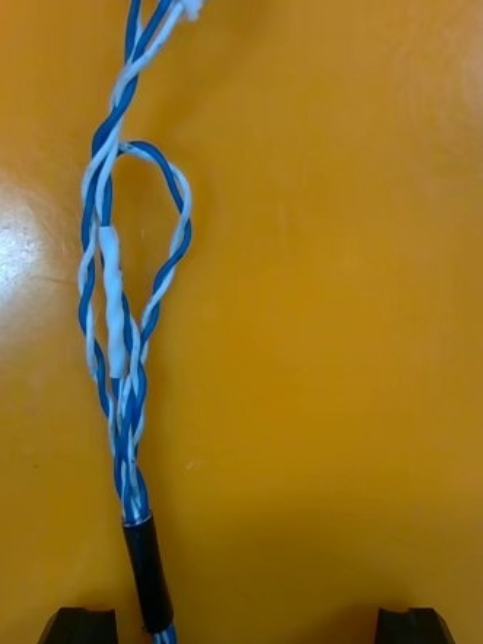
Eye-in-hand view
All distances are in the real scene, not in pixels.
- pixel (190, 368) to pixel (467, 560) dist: 5.9 centimetres
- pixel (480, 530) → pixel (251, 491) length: 4.0 centimetres
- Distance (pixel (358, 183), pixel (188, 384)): 4.2 centimetres
